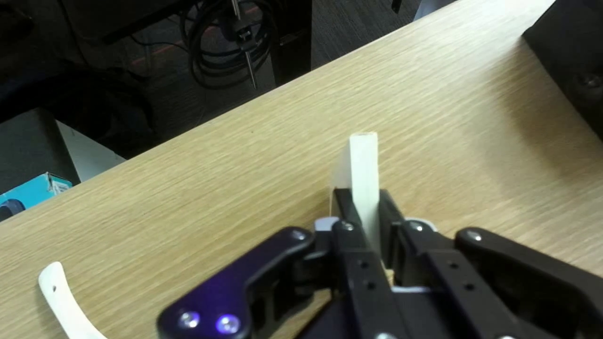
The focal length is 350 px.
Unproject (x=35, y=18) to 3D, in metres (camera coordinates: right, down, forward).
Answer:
(-0.957, -0.551, 1.246)

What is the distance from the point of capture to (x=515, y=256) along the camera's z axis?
0.355 feet

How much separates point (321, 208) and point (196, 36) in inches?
11.94

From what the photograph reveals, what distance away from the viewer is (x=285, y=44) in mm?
684

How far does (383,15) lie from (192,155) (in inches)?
46.91

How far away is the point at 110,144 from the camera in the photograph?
81.0cm

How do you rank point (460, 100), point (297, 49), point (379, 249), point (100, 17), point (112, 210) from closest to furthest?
point (379, 249) < point (112, 210) < point (460, 100) < point (100, 17) < point (297, 49)

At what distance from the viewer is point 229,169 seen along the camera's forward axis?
0.872ft

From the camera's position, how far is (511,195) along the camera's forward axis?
0.850 feet

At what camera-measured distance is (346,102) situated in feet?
0.918

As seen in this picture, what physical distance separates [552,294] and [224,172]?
214 mm

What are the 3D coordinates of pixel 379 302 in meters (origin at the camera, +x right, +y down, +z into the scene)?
(0.018, 0.031, 0.081)

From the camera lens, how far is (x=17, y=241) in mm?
252

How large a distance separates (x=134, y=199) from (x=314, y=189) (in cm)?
13.5

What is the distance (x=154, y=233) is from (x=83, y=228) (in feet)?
0.172

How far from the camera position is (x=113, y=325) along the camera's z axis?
23.7 cm

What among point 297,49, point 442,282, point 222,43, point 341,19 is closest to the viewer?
point 442,282

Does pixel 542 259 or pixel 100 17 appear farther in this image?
pixel 100 17

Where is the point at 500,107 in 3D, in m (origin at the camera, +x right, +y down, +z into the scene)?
(0.159, -0.051, 0.277)

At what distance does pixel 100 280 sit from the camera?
0.802 feet

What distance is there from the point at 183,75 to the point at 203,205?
1.051m

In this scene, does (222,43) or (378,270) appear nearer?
(378,270)
